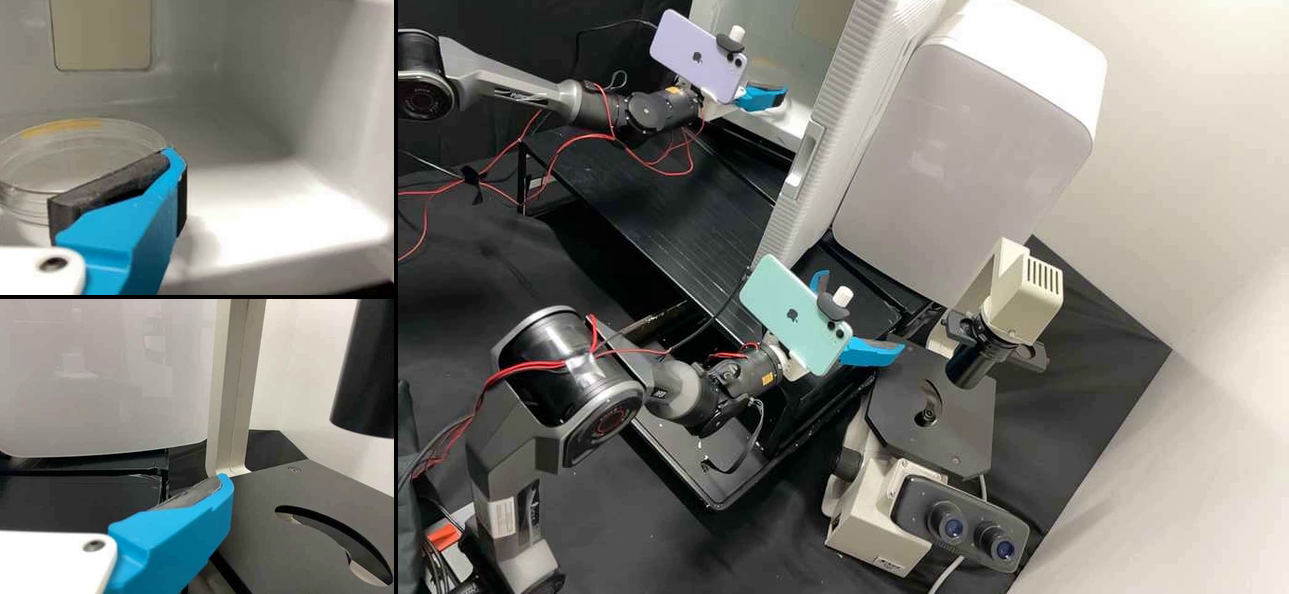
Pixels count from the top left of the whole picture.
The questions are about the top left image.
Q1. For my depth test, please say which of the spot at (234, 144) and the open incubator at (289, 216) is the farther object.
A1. The spot at (234, 144) lies farther out.

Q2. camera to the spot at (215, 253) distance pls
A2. The camera is 21.7 centimetres from the spot at (215, 253).

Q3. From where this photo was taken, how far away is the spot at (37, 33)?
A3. Estimated at 40.1 centimetres.

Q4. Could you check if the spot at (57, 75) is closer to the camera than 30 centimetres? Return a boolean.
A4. False

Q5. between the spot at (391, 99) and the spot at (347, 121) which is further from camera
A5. The spot at (347, 121).

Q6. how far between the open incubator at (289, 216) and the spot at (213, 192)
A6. ~5.5 centimetres

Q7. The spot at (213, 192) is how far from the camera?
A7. The spot at (213, 192) sits about 28.1 centimetres away.

